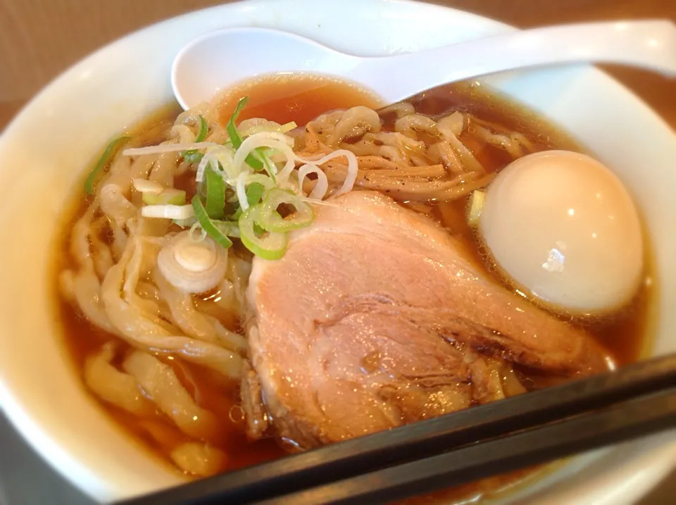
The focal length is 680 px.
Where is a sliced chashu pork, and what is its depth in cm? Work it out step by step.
Pixel: (386, 327)
Endpoints: (248, 329), (603, 349)
Apparent size = sqrt((603 - 248)**2 + (349 - 329)**2) = 356 px
Physical size ~ 9.8 cm
Distance from the camera = focal length * physical size / apparent size = 680 * 9.8 / 356 = 18.7 cm
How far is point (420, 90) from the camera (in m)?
0.256
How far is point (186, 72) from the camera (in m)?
0.246
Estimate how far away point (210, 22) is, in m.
0.253
